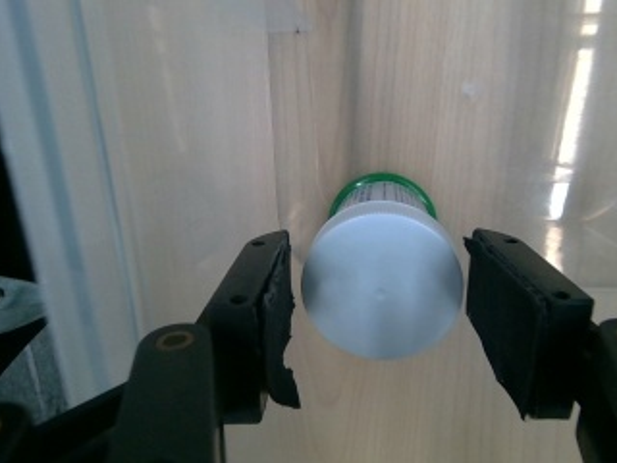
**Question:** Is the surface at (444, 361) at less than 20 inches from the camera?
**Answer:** yes

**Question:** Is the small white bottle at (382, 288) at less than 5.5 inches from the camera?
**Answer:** yes

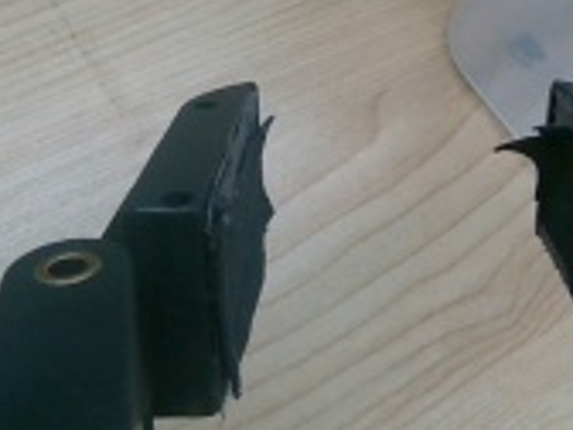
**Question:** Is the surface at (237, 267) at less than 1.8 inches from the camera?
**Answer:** no

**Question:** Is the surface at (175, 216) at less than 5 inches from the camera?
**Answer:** yes

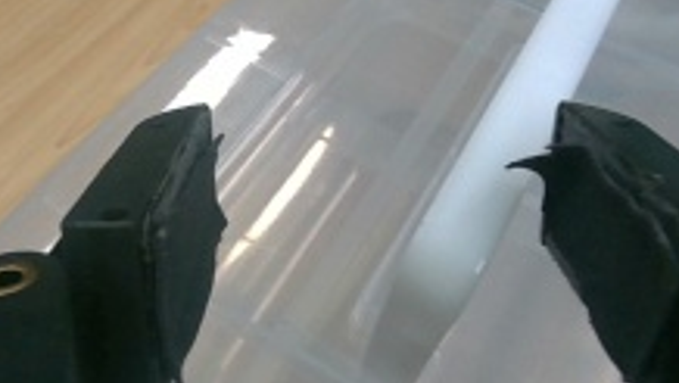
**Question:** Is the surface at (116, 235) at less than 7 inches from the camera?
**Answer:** yes

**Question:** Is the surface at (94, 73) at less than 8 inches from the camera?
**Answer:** no

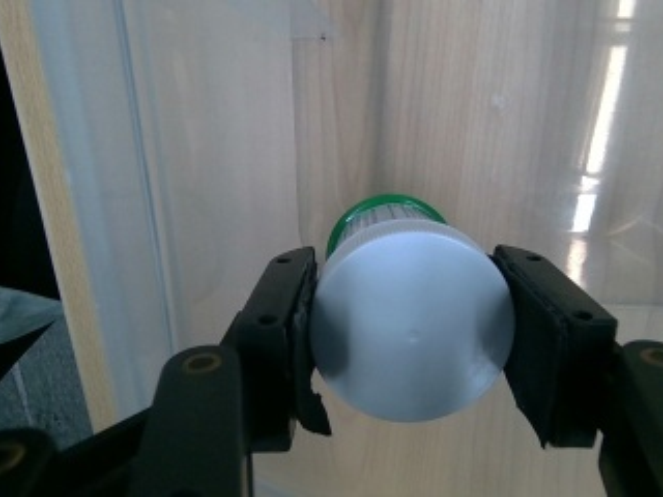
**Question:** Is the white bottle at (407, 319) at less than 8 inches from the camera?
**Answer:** yes

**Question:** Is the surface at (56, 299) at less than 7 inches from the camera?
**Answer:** no

